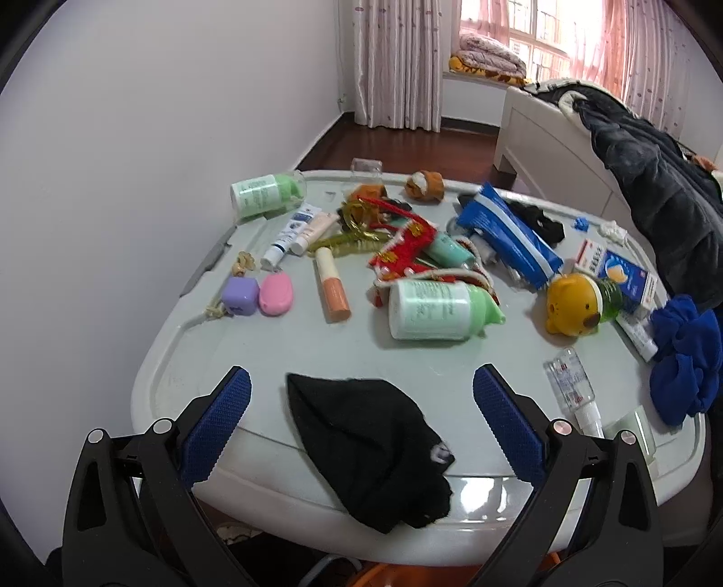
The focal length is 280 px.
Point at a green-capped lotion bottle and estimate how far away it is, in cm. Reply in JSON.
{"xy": [434, 311], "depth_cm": 19.9}
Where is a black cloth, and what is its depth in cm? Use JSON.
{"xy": [370, 452], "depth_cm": 14.2}
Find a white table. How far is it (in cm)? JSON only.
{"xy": [189, 361], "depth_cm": 21.2}
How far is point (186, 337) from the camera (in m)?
0.228
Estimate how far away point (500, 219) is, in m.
0.259
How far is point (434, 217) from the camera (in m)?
0.337
